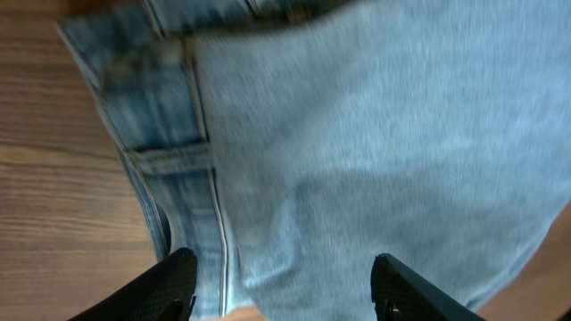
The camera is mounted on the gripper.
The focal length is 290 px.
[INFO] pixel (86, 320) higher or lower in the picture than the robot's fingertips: Lower
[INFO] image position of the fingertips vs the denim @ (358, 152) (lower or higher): Lower
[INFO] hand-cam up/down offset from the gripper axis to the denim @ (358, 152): Up: 1.0 cm
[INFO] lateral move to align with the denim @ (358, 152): Right: 3.8 cm
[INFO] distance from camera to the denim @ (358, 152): 15.0 cm
